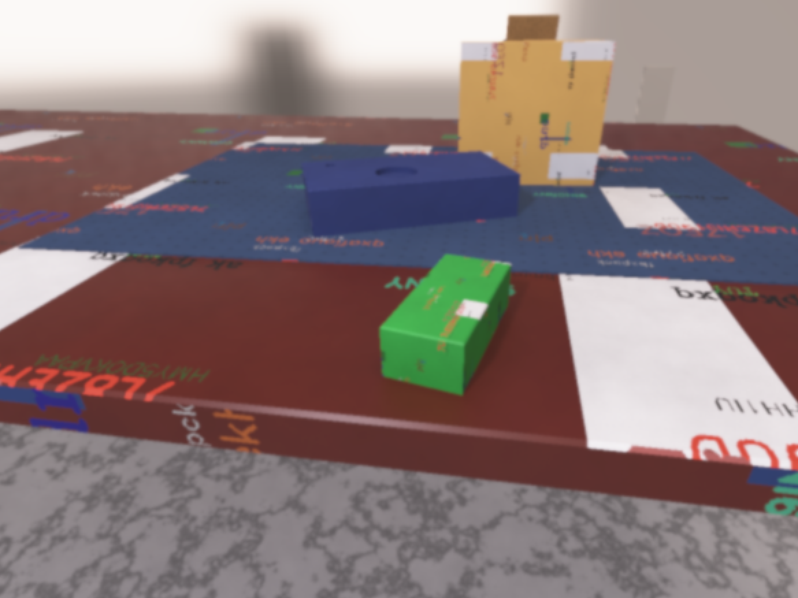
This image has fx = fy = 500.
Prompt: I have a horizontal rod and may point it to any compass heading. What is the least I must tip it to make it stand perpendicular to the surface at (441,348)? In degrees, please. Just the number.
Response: 1

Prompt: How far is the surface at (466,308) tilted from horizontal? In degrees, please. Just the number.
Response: 0

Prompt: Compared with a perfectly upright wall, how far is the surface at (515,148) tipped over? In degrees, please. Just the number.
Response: 0

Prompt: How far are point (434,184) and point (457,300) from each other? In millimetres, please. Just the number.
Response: 177

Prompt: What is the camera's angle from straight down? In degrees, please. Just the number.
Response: 61

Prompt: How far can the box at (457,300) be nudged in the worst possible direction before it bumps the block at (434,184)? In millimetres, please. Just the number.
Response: 117

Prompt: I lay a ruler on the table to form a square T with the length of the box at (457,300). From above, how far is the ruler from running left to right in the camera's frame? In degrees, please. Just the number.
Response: 25

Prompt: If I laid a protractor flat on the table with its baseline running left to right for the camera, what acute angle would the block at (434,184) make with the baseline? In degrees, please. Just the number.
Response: 13

